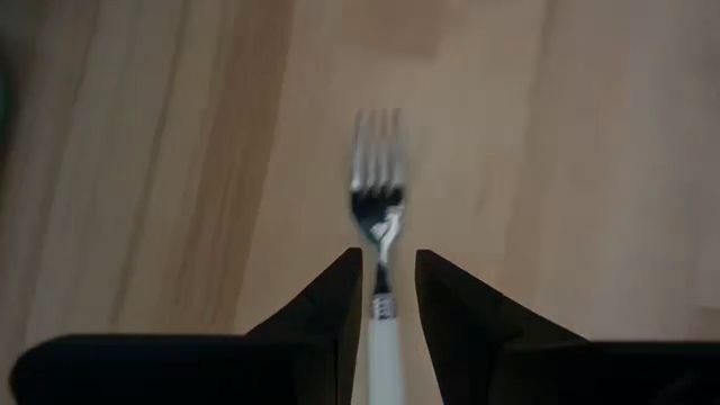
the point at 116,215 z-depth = 15.9 cm
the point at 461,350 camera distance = 7.2 cm
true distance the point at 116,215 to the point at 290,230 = 7.7 cm
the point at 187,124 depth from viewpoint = 16.1 cm
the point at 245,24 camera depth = 16.4 cm
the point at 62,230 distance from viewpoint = 15.8 cm
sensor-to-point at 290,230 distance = 16.1 cm
